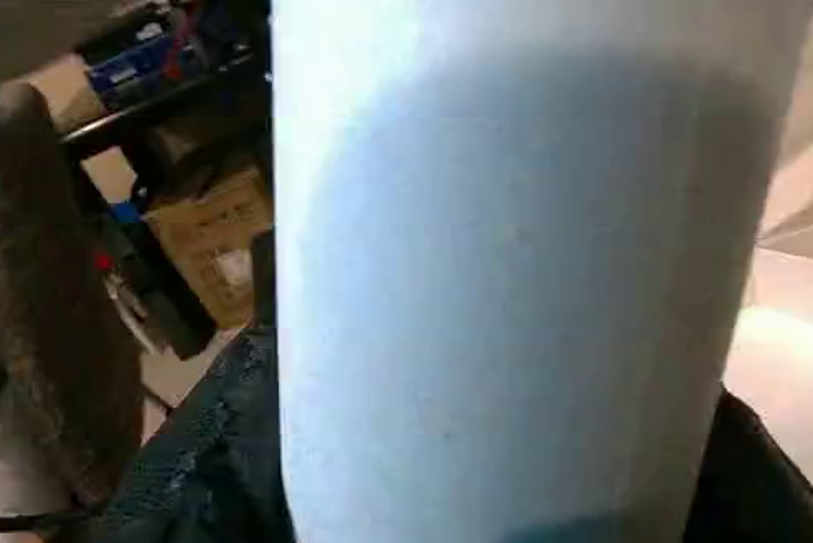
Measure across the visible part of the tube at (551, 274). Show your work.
True size: about 4.4 cm
Opposite edges: (279, 274), (744, 274)
Size in the image = 744 - 279 = 465 px
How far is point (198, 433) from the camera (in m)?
0.07
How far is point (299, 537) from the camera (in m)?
0.07
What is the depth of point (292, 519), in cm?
7.2
